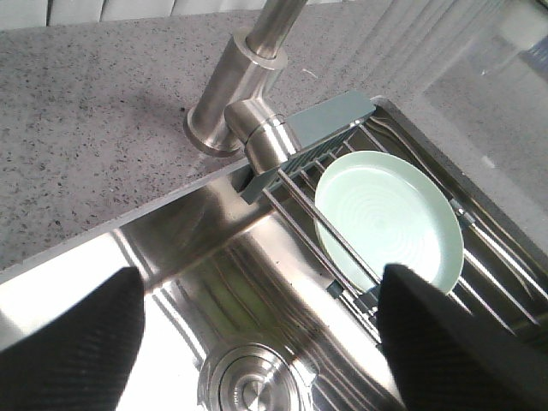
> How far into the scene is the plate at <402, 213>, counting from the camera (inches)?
19.6
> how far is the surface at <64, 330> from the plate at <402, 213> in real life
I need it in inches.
18.2
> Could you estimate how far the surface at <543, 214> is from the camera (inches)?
22.7
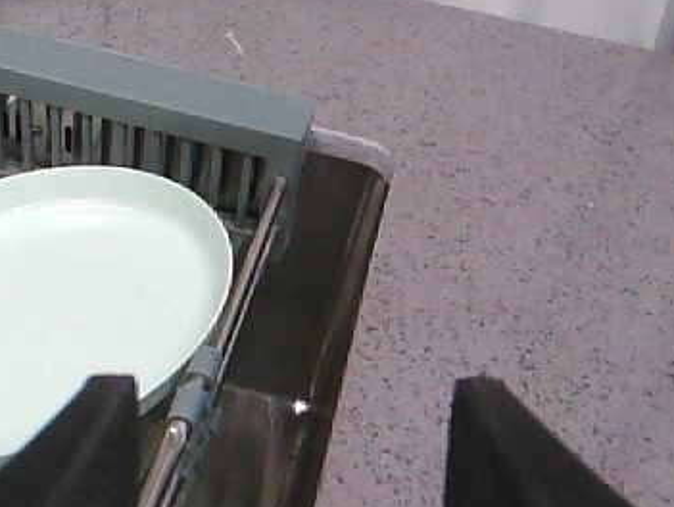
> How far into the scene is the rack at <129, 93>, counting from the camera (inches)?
19.0
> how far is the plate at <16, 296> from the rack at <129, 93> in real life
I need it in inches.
4.7
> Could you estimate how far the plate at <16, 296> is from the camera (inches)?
17.4
